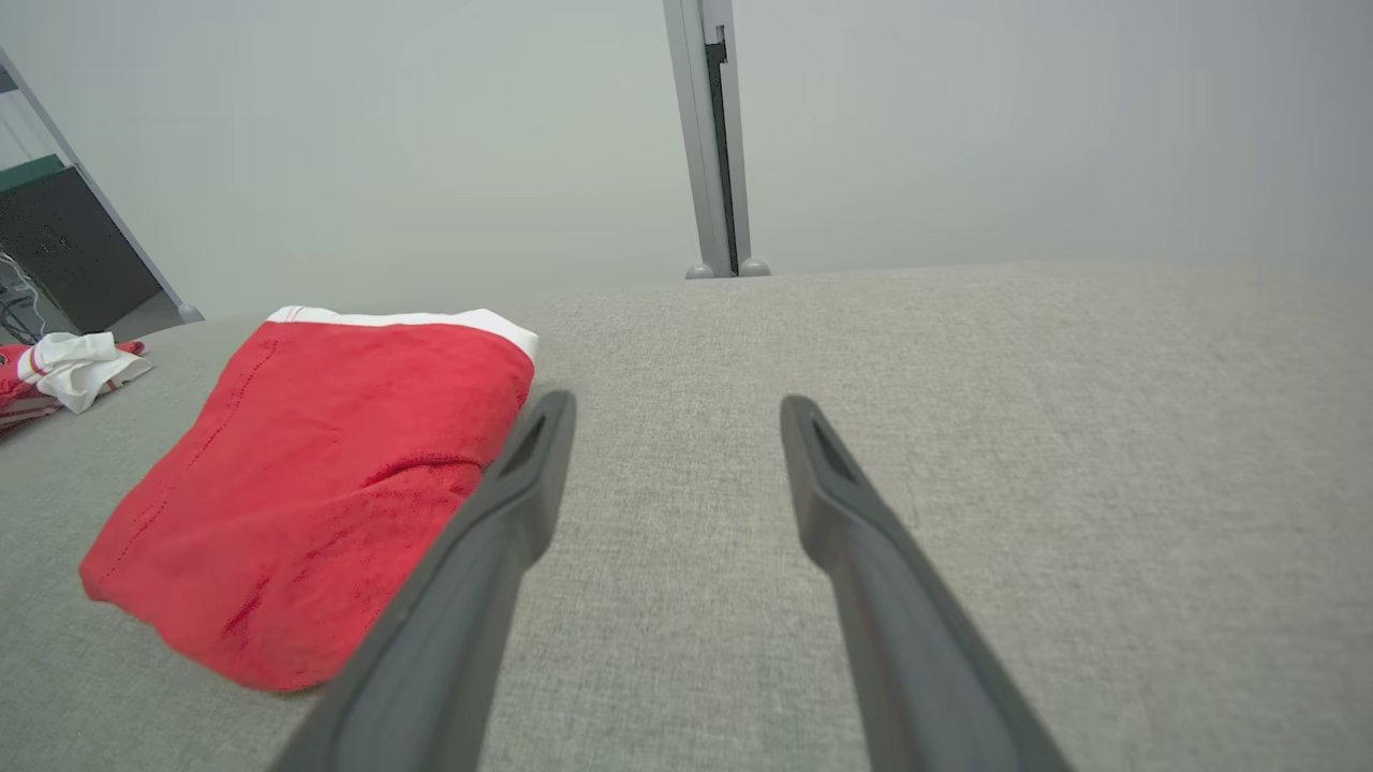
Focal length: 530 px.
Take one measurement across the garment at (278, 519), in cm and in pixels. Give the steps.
Actual span ~ 15.7 cm
Edge pixels: (180, 651), (433, 314)
Span in pixels = sqrt((433 - 180)**2 + (651 - 314)**2) = 421 px
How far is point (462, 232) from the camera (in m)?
0.717
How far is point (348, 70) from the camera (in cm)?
61.8
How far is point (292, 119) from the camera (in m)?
0.670
